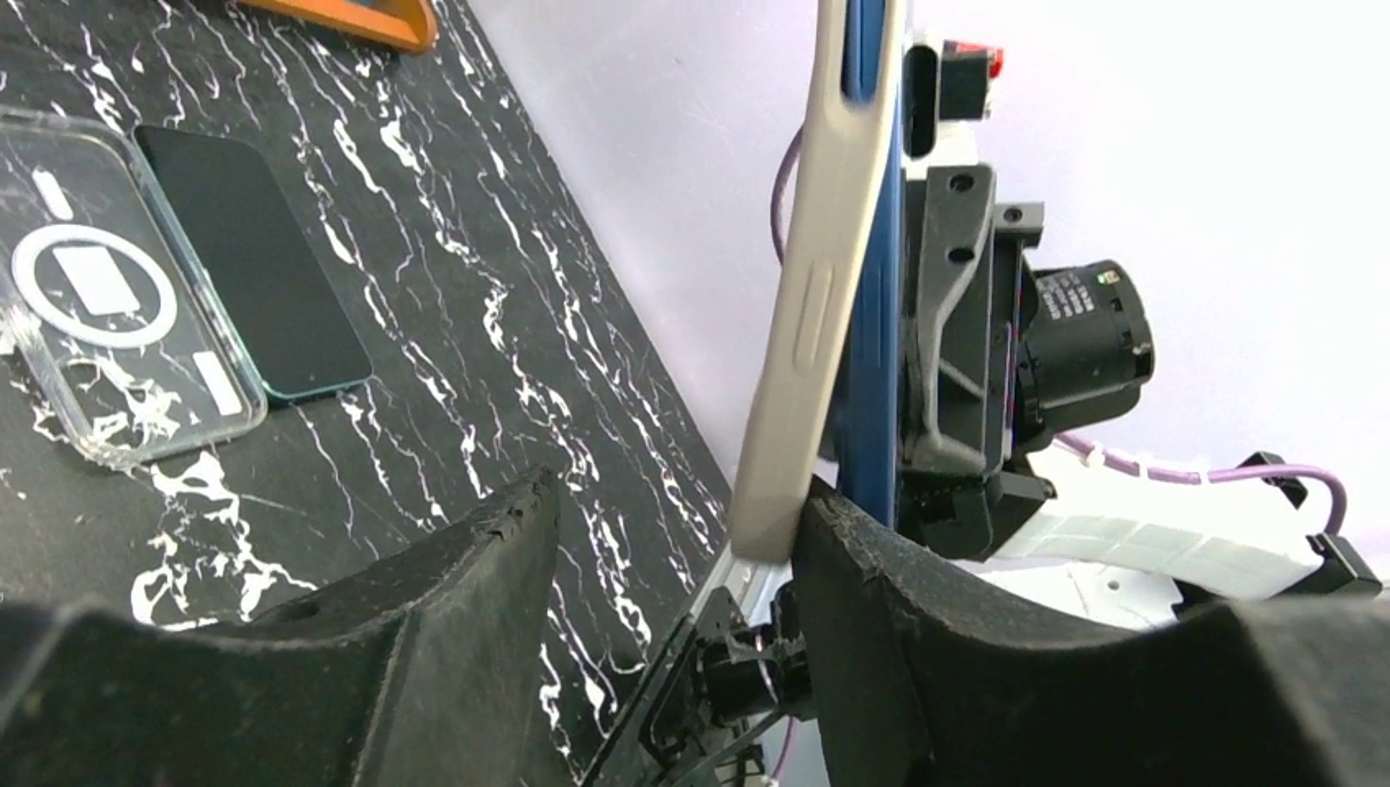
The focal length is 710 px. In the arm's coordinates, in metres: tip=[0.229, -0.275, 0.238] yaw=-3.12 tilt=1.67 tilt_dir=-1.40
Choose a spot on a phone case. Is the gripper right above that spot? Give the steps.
Phone case: pixel (141, 369)
Spot straight below the gripper: (107, 743)
Offset right in the image ≈ -0.067 m, ignoring height (the point only appears right of the landing spot because of the viewpoint)
Offset up in the image ≈ 0.125 m
Image right, in the arm's axes = (cos(yaw), sin(yaw)) = (cos(-3.12), sin(-3.12)) = (-1.000, -0.022)
Image up, in the arm's axes = (-sin(yaw), cos(yaw)) = (0.022, -1.000)
Move = offset right × image right + offset up × image up = -0.067 × (-1.000, -0.022) + 0.125 × (0.022, -1.000) = (0.070, -0.124) m
Target = tip + move = (0.229, -0.275) + (0.070, -0.124) = (0.299, -0.399) m
Distance to move = √(0.070² + (-0.124)²) = 0.142 m
Lined up (within 0.02 m)? 0.142 ≥ 0.02, so no
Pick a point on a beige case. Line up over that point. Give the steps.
Beige case: pixel (846, 131)
Spot straight below the gripper: (107, 743)
Offset right in the image ≈ -0.045 m, ignoring height (the point only appears right of the landing spot because of the viewpoint)
Offset up in the image ≈ 0.004 m
Image right, in the arm's axes = (cos(yaw), sin(yaw)) = (cos(-3.12), sin(-3.12)) = (-1.000, -0.022)
Image up, in the arm's axes = (-sin(yaw), cos(yaw)) = (0.022, -1.000)
Move = offset right × image right + offset up × image up = -0.045 × (-1.000, -0.022) + 0.004 × (0.022, -1.000) = (0.045, -0.003) m
Target = tip + move = (0.229, -0.275) + (0.045, -0.003) = (0.274, -0.278) m
Distance to move = √(0.045² + (-0.003)²) = 0.045 m
Lined up already (within 0.02 m)? 0.045 ≥ 0.02, so no
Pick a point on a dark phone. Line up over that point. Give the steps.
Dark phone: pixel (215, 176)
Spot straight below the gripper: (107, 743)
Offset right in the image ≈ -0.104 m, ignoring height (the point only appears right of the landing spot because of the viewpoint)
Offset up in the image ≈ 0.240 m
Image right, in the arm's axes = (cos(yaw), sin(yaw)) = (cos(-3.12), sin(-3.12)) = (-1.000, -0.022)
Image up, in the arm's axes = (-sin(yaw), cos(yaw)) = (0.022, -1.000)
Move = offset right × image right + offset up × image up = -0.104 × (-1.000, -0.022) + 0.240 × (0.022, -1.000) = (0.109, -0.238) m
Target = tip + move = (0.229, -0.275) + (0.109, -0.238) = (0.338, -0.513) m
Distance to move = √(0.109² + (-0.238)²) = 0.262 m
Lined up already (within 0.02 m)? 0.262 ≥ 0.02, so no
